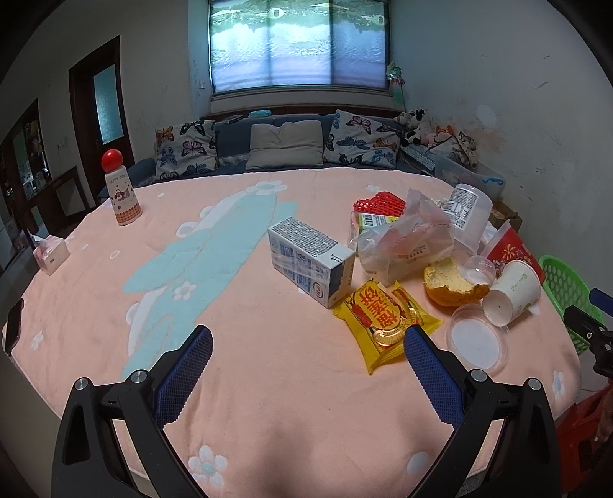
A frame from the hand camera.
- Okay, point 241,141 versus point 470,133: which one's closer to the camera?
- point 470,133
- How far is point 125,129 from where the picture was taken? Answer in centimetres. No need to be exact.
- 159 cm
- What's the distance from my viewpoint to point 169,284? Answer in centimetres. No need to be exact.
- 31 cm
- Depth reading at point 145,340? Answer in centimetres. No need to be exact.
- 23 cm
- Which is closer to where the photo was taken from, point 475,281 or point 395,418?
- point 395,418
